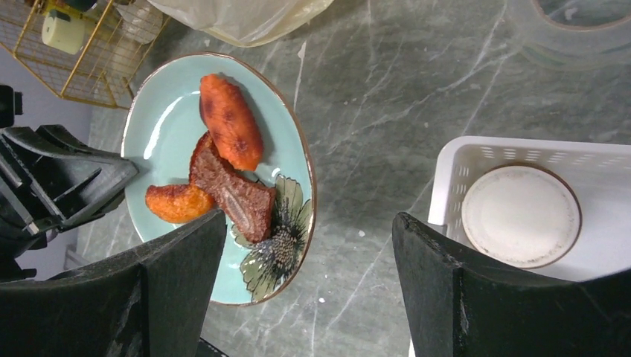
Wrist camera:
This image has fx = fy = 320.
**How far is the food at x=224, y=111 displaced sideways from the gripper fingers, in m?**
Best guess: 0.061 m left.

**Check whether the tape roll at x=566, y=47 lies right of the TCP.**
yes

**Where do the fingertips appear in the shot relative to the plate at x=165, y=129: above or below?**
The fingertips appear below the plate at x=165, y=129 in the shot.

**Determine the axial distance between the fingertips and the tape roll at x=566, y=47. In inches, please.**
The tape roll at x=566, y=47 is 5.3 in ahead.

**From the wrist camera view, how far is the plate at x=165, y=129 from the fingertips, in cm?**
roughly 19.0 cm

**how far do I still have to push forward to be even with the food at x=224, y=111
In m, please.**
0.094 m or so.

